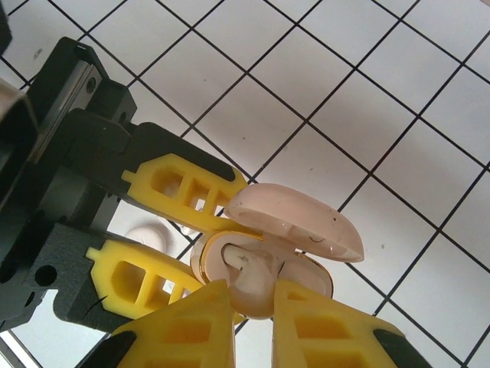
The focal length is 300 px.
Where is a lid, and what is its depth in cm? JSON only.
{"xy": [276, 210], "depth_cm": 9.4}
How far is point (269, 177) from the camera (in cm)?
35.9
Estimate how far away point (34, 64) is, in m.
0.392
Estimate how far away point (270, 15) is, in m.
0.408
